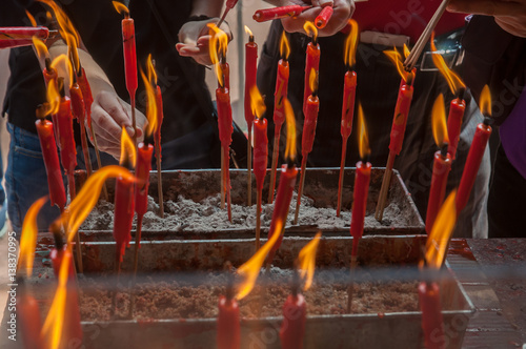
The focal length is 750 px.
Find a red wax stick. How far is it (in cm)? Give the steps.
Pixel: (359, 203)
Endpoints: (353, 255), (363, 163)
Apparent span = sqrt((363 - 353)^2 + (255 - 163)^2) = 93 px
True span ≈ 10.9 cm
Depth = focal length * true span / apparent span = 750 * 10.9 / 93 = 87.9 cm
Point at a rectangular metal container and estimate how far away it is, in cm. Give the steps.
Pixel: (314, 190)
Endpoints: (77, 184), (411, 203)
Apparent span = sqrt((411 - 77)^2 + (203 - 184)^2) = 335 px
True span ≈ 53.8 cm
Depth = focal length * true span / apparent span = 750 * 53.8 / 335 = 120.4 cm
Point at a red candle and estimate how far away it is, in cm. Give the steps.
Pixel: (249, 78)
Endpoints: (249, 140), (250, 33)
Apparent span = sqrt((250 - 249)^2 + (140 - 33)^2) = 107 px
True span ≈ 15.4 cm
Depth = focal length * true span / apparent span = 750 * 15.4 / 107 = 107.9 cm
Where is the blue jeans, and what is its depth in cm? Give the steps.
Pixel: (26, 180)
Endpoints: (20, 128), (39, 228)
Apparent span = sqrt((39 - 20)^2 + (228 - 128)^2) = 102 px
True span ≈ 17.9 cm
Depth = focal length * true span / apparent span = 750 * 17.9 / 102 = 131.6 cm
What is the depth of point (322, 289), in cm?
100.7
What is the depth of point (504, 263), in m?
1.06
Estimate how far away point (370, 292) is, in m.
1.01
